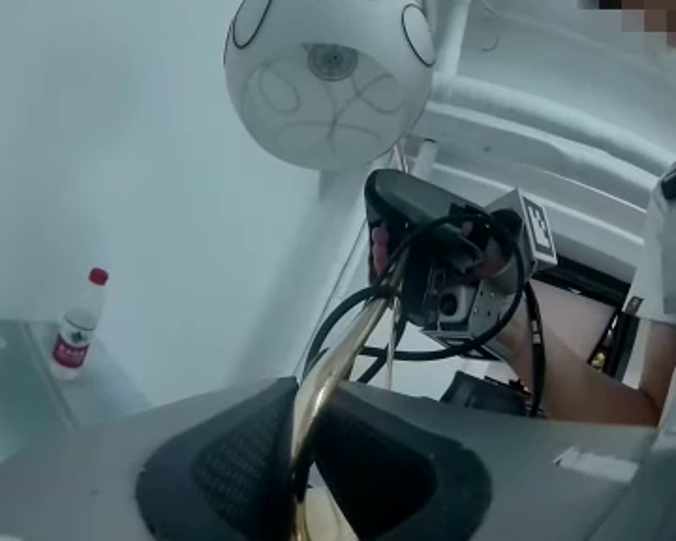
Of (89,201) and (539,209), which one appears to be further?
(89,201)

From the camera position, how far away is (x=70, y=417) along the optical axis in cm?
32.9

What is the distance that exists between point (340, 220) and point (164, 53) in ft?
4.070

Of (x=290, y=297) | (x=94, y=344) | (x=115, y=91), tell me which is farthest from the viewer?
(x=290, y=297)

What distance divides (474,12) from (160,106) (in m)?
2.101

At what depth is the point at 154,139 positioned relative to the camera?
54.3cm

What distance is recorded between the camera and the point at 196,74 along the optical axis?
55.7 cm

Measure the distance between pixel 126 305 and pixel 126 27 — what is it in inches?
27.73

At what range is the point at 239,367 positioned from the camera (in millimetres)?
1538

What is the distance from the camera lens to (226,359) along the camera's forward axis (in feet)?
4.562

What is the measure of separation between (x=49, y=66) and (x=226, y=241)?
2.570 ft

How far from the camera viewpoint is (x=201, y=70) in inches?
22.25

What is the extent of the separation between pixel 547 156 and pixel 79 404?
5.852 ft

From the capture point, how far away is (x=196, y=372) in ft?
3.838

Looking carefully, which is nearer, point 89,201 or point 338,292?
point 89,201

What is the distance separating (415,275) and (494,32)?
219.7 cm

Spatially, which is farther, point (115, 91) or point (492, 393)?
point (492, 393)

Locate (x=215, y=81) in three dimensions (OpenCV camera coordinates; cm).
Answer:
(-33.0, -52.0, 62.3)

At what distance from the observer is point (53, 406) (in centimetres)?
31.8

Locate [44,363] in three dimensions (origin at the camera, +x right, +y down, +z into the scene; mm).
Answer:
(-537, 205, 364)

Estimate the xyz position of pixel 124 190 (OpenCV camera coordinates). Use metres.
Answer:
(-0.495, -0.175, 0.528)

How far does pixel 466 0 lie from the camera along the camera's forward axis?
1.076m

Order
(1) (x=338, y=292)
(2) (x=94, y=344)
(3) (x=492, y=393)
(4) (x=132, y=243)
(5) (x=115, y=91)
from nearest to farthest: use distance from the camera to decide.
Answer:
(5) (x=115, y=91) → (2) (x=94, y=344) → (4) (x=132, y=243) → (3) (x=492, y=393) → (1) (x=338, y=292)
